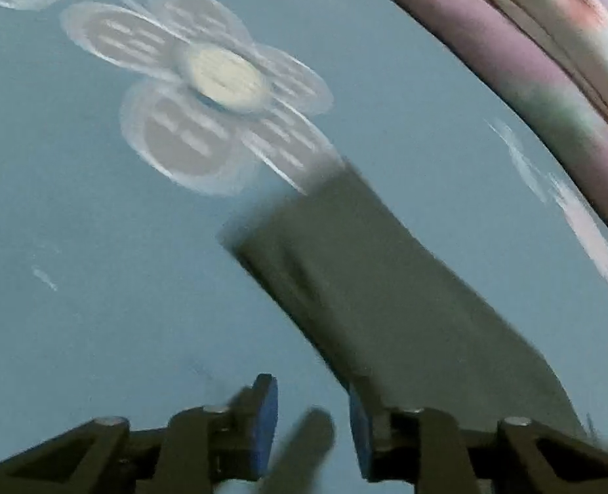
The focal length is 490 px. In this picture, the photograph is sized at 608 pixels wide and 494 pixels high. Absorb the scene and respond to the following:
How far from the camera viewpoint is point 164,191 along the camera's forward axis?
0.20 m

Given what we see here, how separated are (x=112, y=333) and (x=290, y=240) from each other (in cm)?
9.7

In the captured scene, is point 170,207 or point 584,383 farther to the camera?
point 584,383

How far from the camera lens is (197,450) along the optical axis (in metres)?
0.08

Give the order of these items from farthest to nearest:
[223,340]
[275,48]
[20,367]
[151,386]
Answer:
[275,48], [223,340], [151,386], [20,367]

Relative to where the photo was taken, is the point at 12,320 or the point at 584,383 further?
the point at 584,383

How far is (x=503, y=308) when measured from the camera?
0.31 metres

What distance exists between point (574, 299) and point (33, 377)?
1.403 feet

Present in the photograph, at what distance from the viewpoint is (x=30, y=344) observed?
0.13m

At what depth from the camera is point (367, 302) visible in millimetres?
227

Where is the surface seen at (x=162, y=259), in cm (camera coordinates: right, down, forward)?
(-5.4, 0.4, 18.1)

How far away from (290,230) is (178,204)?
0.06 meters

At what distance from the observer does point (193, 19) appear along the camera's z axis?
0.938ft

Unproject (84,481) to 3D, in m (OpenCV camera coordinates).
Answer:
(-0.036, 0.038, 0.067)

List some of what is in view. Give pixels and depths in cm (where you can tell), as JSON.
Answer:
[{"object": "printed white flower", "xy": [222, 92], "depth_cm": 25.9}, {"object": "dark garment", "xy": [373, 289]}]

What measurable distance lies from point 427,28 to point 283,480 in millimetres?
624

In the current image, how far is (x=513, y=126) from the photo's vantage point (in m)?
0.58

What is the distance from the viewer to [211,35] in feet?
0.94
